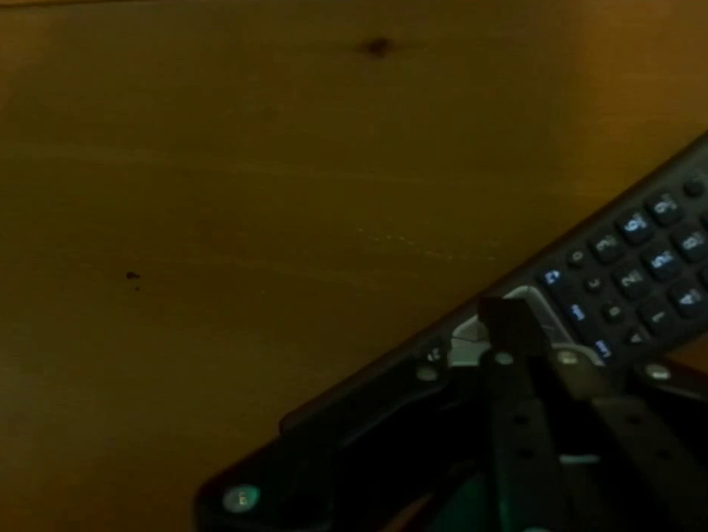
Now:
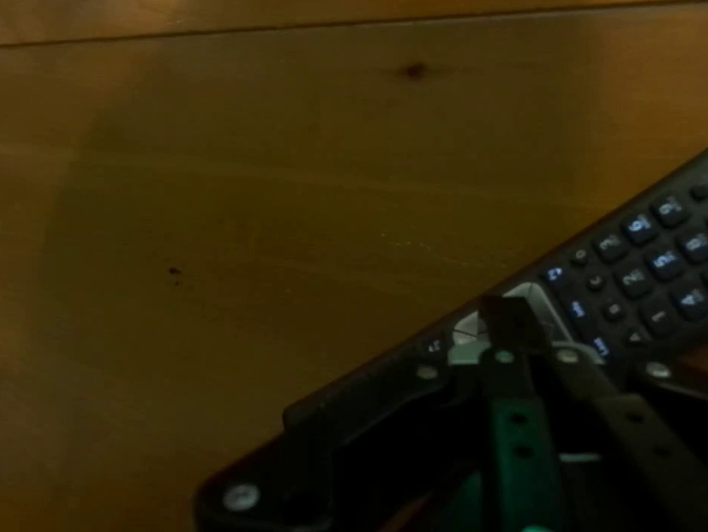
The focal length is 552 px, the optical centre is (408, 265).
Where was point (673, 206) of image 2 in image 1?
[668, 204]
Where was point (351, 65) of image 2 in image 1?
[304, 39]
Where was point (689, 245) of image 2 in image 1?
[685, 244]
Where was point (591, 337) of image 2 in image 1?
[593, 339]
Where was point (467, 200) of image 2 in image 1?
[447, 189]
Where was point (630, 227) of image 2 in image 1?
[626, 227]
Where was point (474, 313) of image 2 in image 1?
[473, 316]
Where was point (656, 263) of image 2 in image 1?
[654, 263]
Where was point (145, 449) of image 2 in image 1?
[129, 462]
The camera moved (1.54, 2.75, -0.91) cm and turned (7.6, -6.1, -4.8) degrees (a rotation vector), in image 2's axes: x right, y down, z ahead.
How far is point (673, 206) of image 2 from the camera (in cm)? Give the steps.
Same point in image 1: (668, 204)
Lens distortion: small
Without the rotation = (668, 204) rotated by (-7.6, 6.1, 4.8) degrees = (744, 302)
Parallax in y = 302 − 206 = 96 px
Pixels from centre = 302 − 265 = 37 px
Depth = (focal length × move down − pixels from centre × move ahead) / parallax = (552 × 2.75 − 37 × (-0.91)) / 96 = (1518 − (-33.67)) / 96 = 1551.67 / 96 = 16.2 cm
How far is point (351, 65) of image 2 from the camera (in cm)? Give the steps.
Same point in image 1: (304, 39)
Lens distortion: small
Without the rotation = (304, 39) rotated by (-7.6, 6.1, 4.8) degrees = (382, 118)
Parallax in y = 118 − 65 = 53 px
Pixels from centre = 118 − 265 = -147 px
Depth = (focal length × move down − pixels from centre × move ahead) / parallax = (552 × 2.75 − (-147) × (-0.91)) / 53 = (1518 − 133.77) / 53 = 1384.23 / 53 = 26.1 cm
